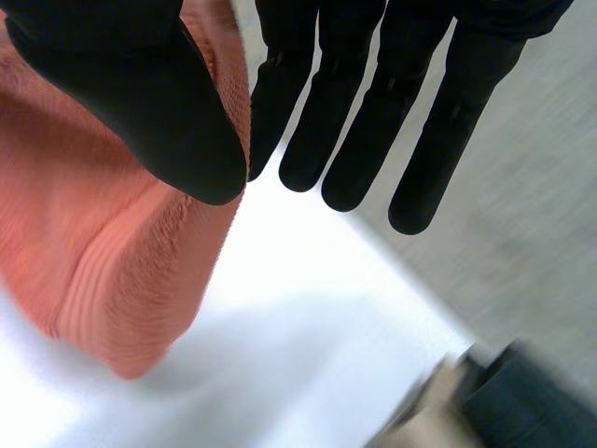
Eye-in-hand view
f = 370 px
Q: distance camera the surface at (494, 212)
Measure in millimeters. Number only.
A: 593
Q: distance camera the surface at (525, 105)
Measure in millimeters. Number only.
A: 546
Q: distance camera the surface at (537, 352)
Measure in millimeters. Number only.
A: 593
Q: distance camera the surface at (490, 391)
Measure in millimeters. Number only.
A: 251
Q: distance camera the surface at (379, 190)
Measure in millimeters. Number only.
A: 691
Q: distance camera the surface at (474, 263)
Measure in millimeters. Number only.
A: 622
